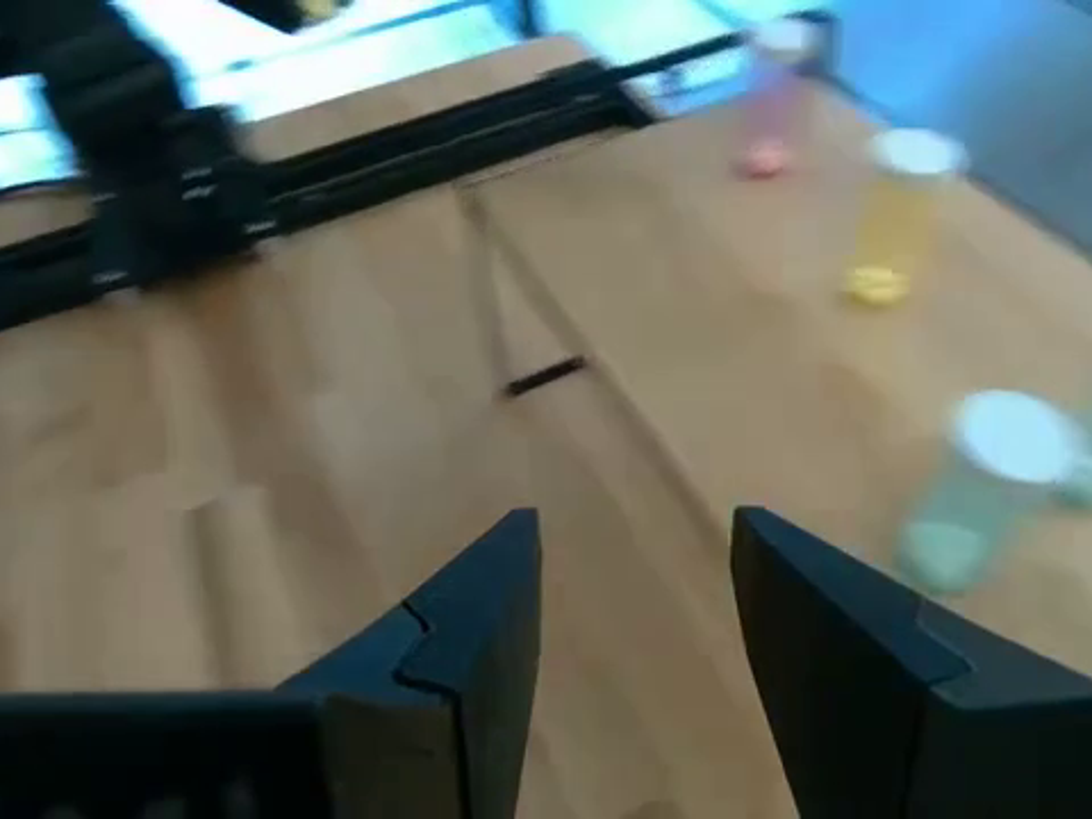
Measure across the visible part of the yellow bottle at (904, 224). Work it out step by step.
True size ≈ 6.4 cm
Endpoints: (891, 303), (921, 130)
Size in the image = √((921 − 891)² + (303 − 130)²) = 176 px
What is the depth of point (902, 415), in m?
0.249
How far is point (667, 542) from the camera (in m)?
0.386
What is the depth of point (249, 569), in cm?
38.8
